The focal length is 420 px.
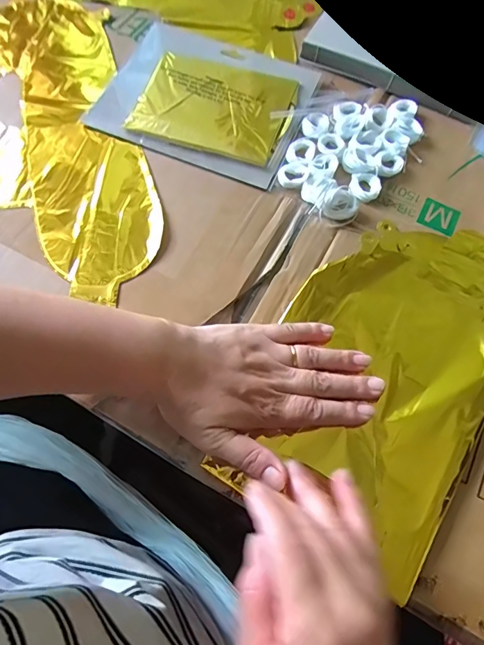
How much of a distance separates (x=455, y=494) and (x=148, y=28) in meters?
0.567

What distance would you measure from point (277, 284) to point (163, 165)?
164mm

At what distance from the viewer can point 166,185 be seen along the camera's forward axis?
0.390 meters

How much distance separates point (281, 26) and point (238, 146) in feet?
0.687

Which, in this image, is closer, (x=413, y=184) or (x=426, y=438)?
(x=426, y=438)

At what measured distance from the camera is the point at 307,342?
32.3cm

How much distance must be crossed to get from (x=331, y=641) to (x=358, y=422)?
141mm

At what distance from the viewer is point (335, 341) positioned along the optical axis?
336 mm

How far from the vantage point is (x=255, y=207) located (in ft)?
1.257

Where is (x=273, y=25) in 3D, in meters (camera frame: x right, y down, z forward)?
(0.038, -0.354, 0.496)

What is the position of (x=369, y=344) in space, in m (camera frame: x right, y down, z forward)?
(0.102, 0.017, 0.334)

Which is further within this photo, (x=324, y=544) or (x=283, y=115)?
(x=283, y=115)

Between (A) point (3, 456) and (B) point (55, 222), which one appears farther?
(A) point (3, 456)

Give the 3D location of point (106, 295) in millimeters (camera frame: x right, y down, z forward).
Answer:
(-112, -23, 344)

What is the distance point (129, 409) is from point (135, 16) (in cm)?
46.9

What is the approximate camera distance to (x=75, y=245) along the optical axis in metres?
0.359

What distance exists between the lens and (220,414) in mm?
275

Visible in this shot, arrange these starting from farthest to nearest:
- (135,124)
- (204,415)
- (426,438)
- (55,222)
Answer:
(135,124)
(55,222)
(426,438)
(204,415)

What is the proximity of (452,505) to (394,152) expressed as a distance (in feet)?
1.035

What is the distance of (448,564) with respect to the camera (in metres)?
0.278

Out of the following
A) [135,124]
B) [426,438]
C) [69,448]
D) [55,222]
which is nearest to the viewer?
[426,438]

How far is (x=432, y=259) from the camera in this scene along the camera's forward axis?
1.183 ft

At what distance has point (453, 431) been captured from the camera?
300 mm
